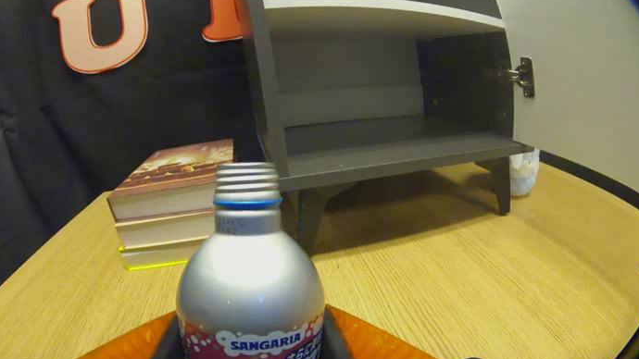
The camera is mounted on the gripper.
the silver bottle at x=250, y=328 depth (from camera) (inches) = 3.5
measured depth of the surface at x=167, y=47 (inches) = 23.7
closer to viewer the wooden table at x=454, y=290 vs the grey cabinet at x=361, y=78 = wooden table
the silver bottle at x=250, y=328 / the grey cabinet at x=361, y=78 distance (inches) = 21.4
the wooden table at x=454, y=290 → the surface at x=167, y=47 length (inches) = 31.6
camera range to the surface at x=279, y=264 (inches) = 4.1
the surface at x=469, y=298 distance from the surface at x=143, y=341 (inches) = 12.5
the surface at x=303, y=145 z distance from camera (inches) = 15.8
